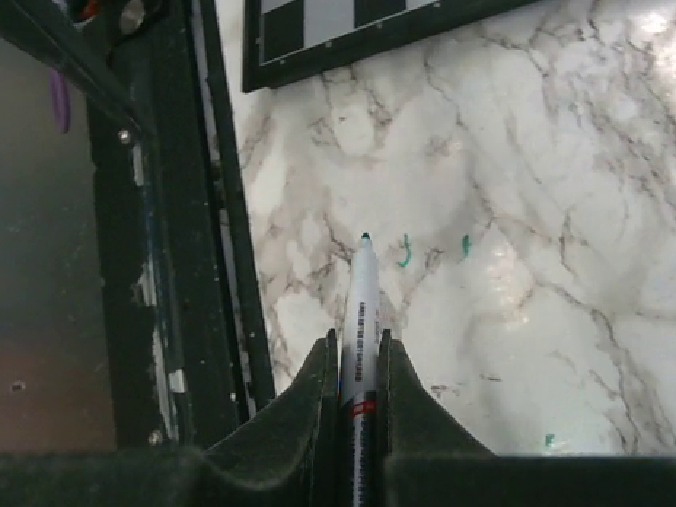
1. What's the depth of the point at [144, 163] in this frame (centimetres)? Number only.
46.4
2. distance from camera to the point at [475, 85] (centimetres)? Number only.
30.6
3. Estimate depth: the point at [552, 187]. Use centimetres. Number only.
27.2
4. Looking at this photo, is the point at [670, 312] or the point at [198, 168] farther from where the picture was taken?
point at [198, 168]
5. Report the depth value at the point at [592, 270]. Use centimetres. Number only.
25.5
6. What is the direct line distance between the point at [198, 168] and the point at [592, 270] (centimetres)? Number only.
28.9
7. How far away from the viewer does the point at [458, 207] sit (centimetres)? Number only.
30.1
